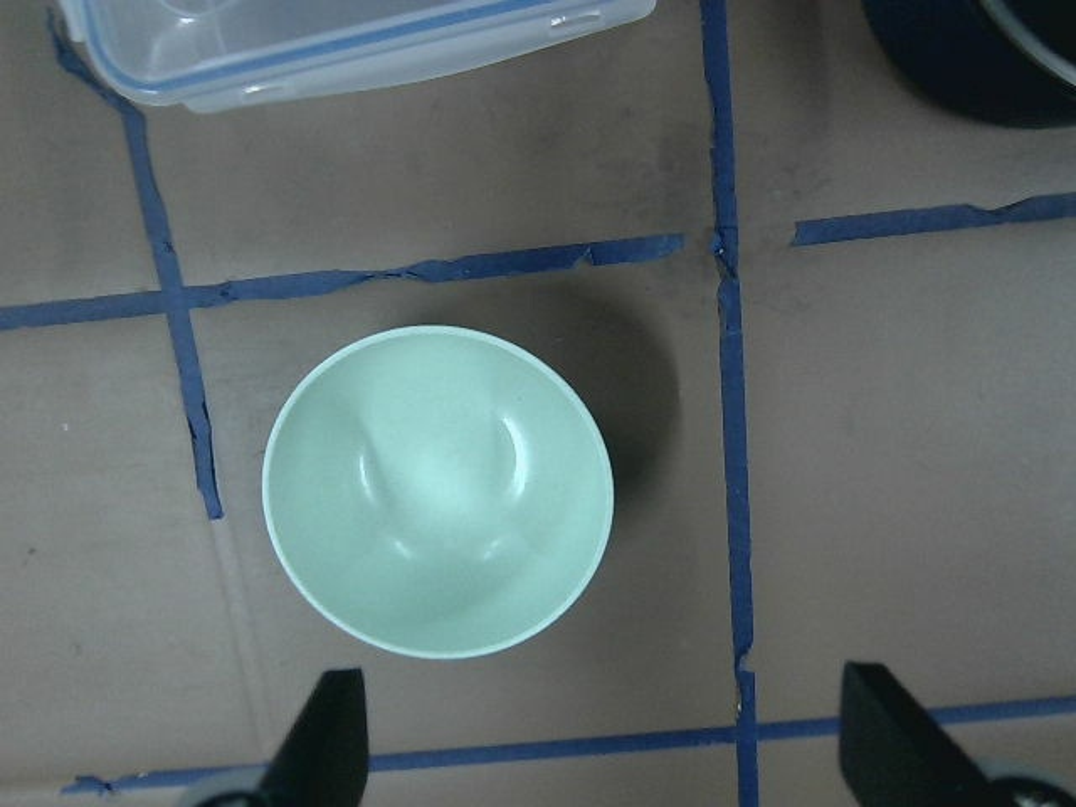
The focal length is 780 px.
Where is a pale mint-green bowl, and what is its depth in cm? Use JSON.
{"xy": [439, 474], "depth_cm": 35.3}
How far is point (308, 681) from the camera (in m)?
0.383
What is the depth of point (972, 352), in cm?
33.6
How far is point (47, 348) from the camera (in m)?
0.343
